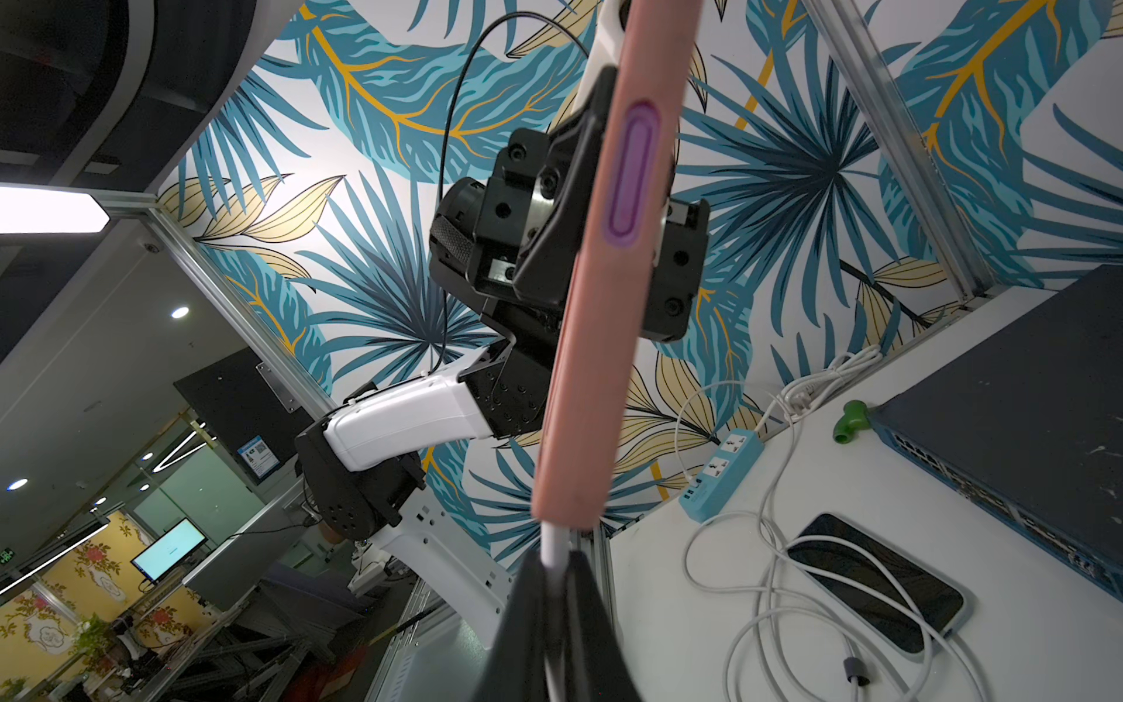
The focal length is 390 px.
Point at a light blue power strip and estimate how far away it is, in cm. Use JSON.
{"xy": [703, 498], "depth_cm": 59.4}
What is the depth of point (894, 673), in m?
0.336
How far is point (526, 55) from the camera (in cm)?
58.9
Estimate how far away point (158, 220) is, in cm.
67.6
